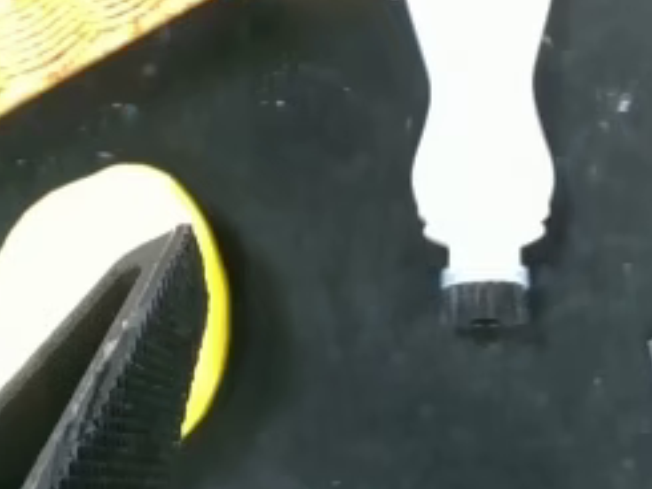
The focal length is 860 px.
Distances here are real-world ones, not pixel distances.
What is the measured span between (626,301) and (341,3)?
0.478ft

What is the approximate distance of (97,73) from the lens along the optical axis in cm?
30.8

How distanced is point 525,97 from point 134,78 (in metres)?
0.133

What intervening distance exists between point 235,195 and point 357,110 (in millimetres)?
51

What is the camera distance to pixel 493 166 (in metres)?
0.263

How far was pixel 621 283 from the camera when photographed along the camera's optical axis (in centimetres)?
28.0

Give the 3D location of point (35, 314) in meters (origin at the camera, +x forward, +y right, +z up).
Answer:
(0.234, -0.073, -0.018)

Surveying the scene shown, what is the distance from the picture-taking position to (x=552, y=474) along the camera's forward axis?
0.264 m

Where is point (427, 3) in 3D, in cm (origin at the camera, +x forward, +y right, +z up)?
(28.2, 3.4, 7.9)

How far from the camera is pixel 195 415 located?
0.817 ft

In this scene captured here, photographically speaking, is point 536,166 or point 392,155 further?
point 392,155

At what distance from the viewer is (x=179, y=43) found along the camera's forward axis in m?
0.310

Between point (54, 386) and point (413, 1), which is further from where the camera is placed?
point (413, 1)

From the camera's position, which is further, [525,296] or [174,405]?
[525,296]

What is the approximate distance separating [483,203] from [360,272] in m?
0.049

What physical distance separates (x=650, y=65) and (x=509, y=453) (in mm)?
149

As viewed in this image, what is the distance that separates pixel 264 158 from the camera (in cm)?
29.8

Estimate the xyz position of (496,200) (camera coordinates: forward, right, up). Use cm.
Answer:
(26.0, 5.3, 1.3)

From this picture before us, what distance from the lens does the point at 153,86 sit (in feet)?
1.006

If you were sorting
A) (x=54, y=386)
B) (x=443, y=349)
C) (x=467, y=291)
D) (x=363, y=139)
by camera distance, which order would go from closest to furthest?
(x=54, y=386) < (x=467, y=291) < (x=443, y=349) < (x=363, y=139)

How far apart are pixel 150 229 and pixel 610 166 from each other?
15.6 cm

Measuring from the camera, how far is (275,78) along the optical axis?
306 millimetres

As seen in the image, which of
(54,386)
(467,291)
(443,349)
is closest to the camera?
(54,386)
